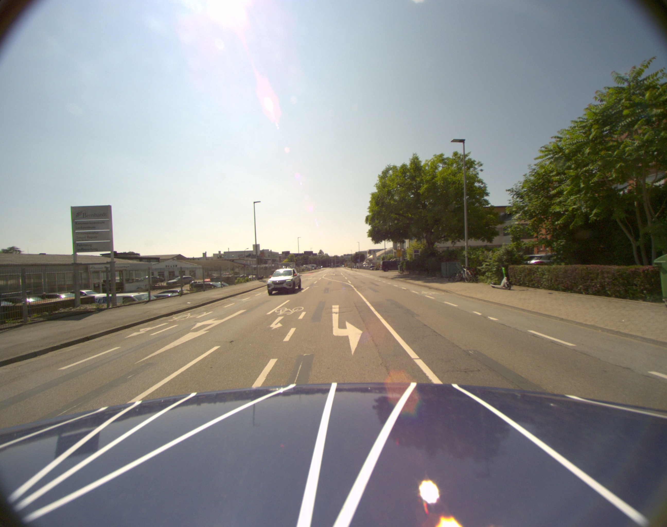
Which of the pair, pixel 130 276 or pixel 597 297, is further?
pixel 130 276

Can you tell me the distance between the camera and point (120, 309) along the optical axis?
9921 millimetres

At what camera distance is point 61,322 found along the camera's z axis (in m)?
7.80

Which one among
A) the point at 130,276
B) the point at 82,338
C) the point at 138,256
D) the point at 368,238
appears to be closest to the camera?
the point at 82,338

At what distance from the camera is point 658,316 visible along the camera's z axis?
5950 mm

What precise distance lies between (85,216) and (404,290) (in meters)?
16.2

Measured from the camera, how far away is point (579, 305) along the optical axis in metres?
7.55

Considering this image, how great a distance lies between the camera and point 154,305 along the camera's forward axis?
11.1m

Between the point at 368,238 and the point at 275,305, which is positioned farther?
the point at 368,238

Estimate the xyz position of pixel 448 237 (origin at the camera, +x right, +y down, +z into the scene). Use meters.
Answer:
(12.23, -3.04, 25.08)

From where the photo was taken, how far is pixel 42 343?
578 cm

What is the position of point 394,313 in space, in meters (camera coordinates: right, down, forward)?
(2.02, 1.59, 7.95)

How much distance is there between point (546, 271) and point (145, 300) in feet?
59.4

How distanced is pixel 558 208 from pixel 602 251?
240 centimetres

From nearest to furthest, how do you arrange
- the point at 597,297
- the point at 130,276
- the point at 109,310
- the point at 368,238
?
the point at 597,297 < the point at 109,310 < the point at 130,276 < the point at 368,238

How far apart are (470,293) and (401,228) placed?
40.6 ft

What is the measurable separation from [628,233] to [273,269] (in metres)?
33.1

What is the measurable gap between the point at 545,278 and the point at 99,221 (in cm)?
1921

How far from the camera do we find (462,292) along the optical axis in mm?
11902

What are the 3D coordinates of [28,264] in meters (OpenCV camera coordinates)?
(-32.95, -0.17, 25.18)

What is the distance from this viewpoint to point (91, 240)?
1025cm

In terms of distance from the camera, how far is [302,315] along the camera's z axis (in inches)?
315

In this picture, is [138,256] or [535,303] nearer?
[535,303]
